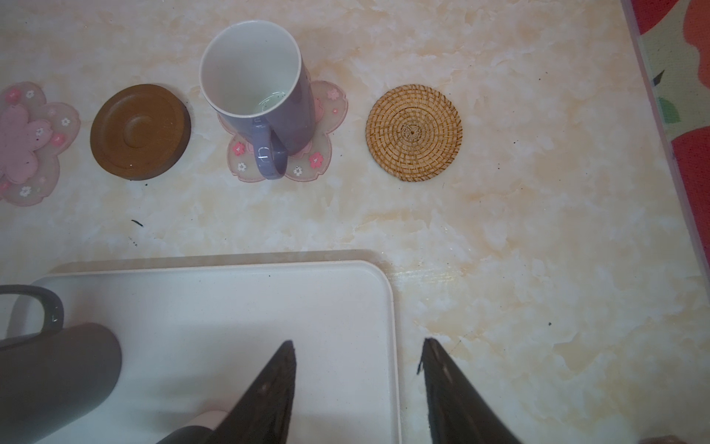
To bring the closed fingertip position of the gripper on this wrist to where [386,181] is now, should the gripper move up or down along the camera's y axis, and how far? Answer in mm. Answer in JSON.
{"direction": "up", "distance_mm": 86}

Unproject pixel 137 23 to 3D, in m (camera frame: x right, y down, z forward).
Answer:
(-0.290, -0.237, 0.329)

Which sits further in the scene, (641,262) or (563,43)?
(563,43)

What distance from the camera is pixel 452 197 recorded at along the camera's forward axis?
271 millimetres

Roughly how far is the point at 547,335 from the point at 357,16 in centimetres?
40.3

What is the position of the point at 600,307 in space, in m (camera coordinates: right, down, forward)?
(0.242, 0.085, 0.245)

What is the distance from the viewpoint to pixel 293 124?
22.8 centimetres

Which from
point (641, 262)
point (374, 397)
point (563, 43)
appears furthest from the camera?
point (563, 43)

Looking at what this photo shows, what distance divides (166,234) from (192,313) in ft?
0.283

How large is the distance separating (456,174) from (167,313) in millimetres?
332

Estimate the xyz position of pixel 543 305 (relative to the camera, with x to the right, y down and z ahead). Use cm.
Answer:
(18.6, 8.3, 24.7)

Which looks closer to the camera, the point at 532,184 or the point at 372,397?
the point at 372,397

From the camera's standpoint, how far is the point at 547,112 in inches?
11.36

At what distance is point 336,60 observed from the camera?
0.310 metres

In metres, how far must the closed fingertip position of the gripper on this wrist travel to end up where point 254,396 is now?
0.039

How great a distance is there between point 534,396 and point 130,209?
0.451 metres

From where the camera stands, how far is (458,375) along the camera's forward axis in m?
0.077

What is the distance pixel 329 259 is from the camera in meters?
0.262

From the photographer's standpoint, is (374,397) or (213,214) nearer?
(374,397)

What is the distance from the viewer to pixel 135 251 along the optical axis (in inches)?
10.50

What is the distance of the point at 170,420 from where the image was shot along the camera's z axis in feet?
0.762

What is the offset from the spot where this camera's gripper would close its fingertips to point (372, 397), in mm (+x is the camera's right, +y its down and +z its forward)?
(15, 108, 137)

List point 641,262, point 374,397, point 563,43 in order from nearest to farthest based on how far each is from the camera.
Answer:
point 374,397 < point 641,262 < point 563,43

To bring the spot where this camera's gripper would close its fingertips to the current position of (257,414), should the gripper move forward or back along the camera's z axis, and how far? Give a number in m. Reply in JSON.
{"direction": "back", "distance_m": 0.030}

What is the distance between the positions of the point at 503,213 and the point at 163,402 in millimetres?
381

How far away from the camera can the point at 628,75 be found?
0.296 metres

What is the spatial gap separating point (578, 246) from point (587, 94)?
171 millimetres
